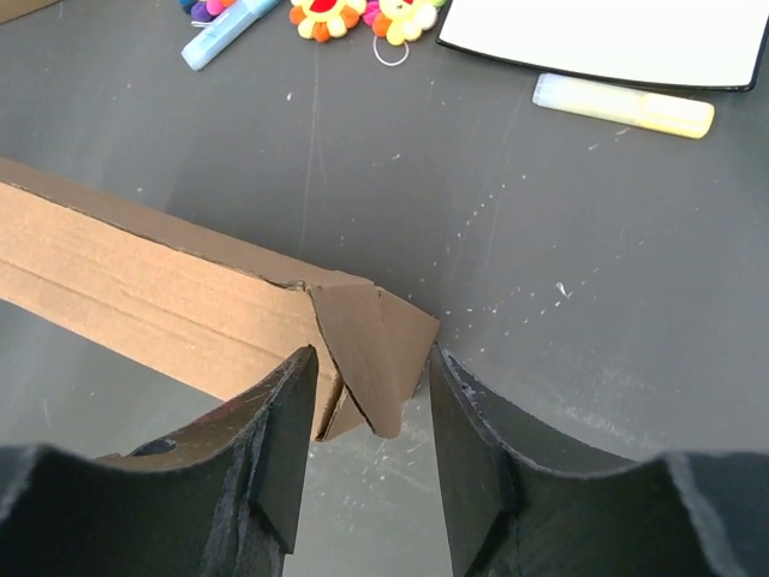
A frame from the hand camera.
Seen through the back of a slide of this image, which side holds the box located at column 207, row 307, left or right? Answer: Right.
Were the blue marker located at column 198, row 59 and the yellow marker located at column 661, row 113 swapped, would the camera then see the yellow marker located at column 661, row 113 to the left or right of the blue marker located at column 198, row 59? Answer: Left.
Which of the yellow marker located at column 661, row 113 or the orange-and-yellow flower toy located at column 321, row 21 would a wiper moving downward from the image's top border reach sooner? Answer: The orange-and-yellow flower toy.
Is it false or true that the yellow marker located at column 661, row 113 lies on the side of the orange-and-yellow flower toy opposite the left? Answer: True.
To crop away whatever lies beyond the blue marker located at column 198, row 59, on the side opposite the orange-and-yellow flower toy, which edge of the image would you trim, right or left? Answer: Left.
